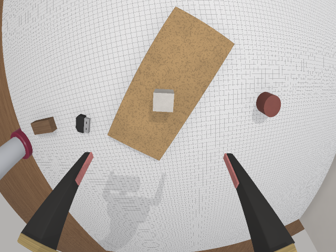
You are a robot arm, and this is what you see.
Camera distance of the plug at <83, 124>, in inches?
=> 10.7 in
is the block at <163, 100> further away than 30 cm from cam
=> nope
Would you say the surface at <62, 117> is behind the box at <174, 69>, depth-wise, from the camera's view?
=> yep
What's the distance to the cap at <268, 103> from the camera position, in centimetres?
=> 24.0 cm
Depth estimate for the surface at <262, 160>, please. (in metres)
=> 0.327 m
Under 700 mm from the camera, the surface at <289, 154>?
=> yep
